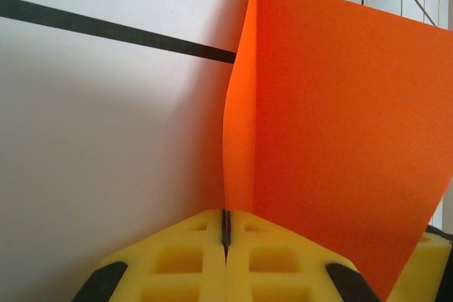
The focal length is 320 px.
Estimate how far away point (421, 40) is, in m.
0.10
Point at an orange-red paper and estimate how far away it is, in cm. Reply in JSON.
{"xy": [347, 142], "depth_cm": 10.5}
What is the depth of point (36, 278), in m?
0.06
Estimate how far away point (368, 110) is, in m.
0.10
